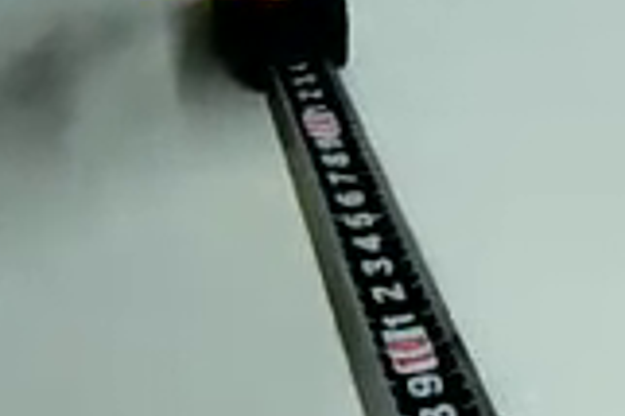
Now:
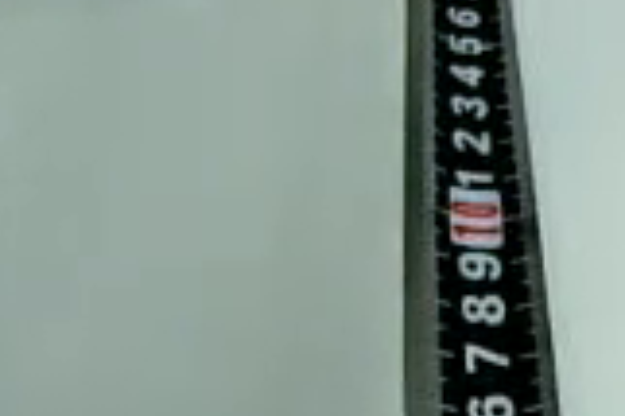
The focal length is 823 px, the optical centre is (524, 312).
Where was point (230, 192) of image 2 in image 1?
[197, 387]
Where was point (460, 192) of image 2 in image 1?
[390, 333]
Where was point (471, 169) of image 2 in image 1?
[394, 314]
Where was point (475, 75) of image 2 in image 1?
[375, 241]
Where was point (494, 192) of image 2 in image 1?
[419, 327]
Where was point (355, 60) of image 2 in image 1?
[267, 255]
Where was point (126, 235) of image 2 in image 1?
out of view
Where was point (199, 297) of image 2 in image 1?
out of view
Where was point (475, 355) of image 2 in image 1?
out of view
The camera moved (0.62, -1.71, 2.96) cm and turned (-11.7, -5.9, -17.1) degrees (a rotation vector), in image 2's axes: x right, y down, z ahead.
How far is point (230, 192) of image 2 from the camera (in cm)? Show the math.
Same point in image 1: (197, 387)
Lens distortion: too large to triangulate
Estimated depth: about 17.1 cm
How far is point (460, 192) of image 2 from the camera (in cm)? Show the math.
Same point in image 1: (390, 333)
Lens distortion: small
Corrected for the turn = (390, 333) rotated by (11.7, 5.9, 17.1) degrees = (498, 138)
Shift in y = 138 - 192 = -54 px
Pixels from centre = 138 - 312 = -174 px
Depth = (focal length * move down - pixels from centre * move ahead) / shift = (823 * (-1.71) - (-174) * 2.96) / (-54) = (-1407.33 - (-515.04)) / (-54) = -892.29 / (-54) = 16.5 cm
